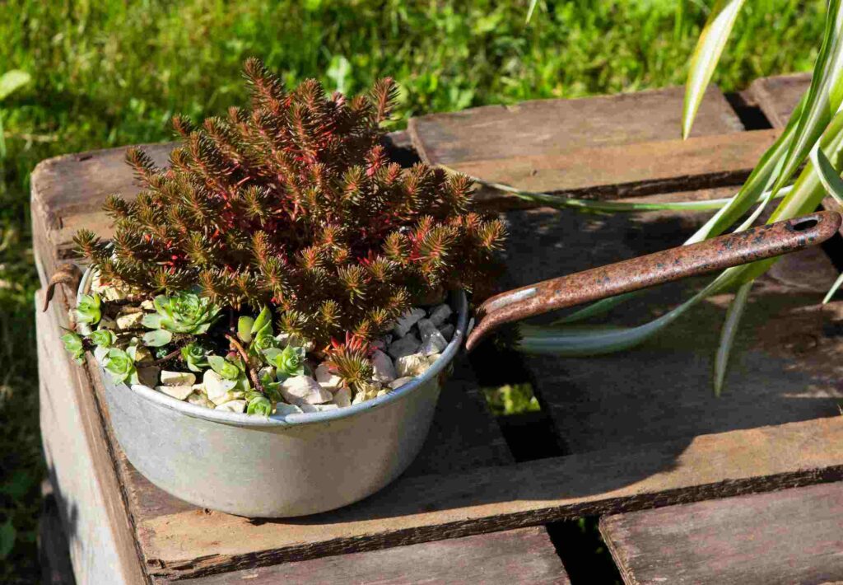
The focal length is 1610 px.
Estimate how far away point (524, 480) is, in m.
0.866
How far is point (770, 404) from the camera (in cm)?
93.1
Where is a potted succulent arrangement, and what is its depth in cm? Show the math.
Position in the image: (311, 302)
Opposite edges: (69, 349), (836, 213)
Size in pixels = √((836 − 69)² + (349 − 213)²) = 779 px
Physical size ≈ 39.0 cm
Depth = focal length × physical size / size in pixels = 1610 × 39.0 / 779 = 80.6 cm
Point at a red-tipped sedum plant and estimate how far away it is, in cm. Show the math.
Position in the image: (288, 231)
Opposite edges: (79, 245), (497, 221)
Size in pixels = √((497 − 79)² + (245 − 221)²) = 419 px
Physical size ≈ 21.1 cm
Depth = focal length × physical size / size in pixels = 1610 × 21.1 / 419 = 81.1 cm
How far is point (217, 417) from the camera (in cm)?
76.5
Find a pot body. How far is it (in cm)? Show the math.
Position in the image: (276, 443)
Opposite edges: (128, 456), (427, 429)
Size in pixels = √((427 − 128)² + (456 − 429)²) = 300 px
Physical size ≈ 15.1 cm
Depth = focal length × physical size / size in pixels = 1610 × 15.1 / 300 = 81.0 cm
